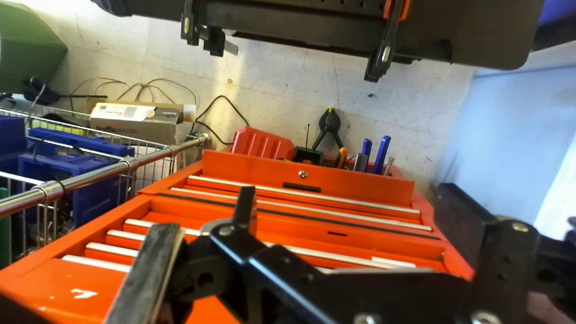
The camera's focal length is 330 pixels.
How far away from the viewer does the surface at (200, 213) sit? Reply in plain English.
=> That's 630 mm.
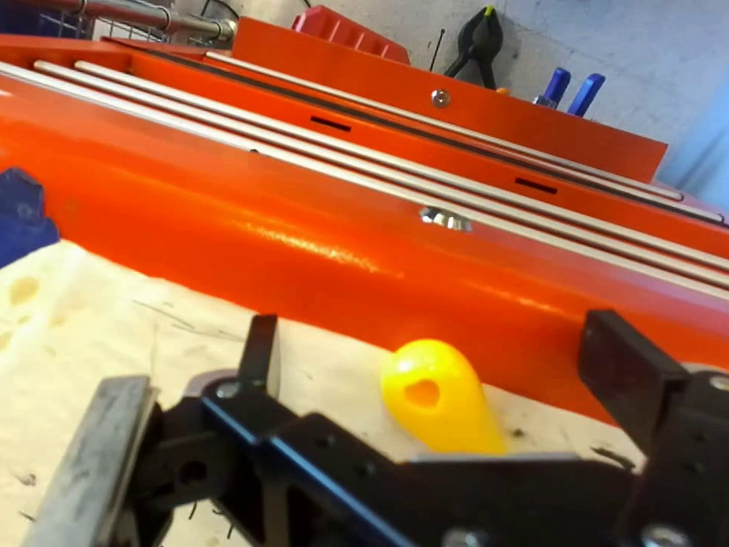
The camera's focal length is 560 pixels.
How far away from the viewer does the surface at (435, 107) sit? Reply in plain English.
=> That's 695 mm.
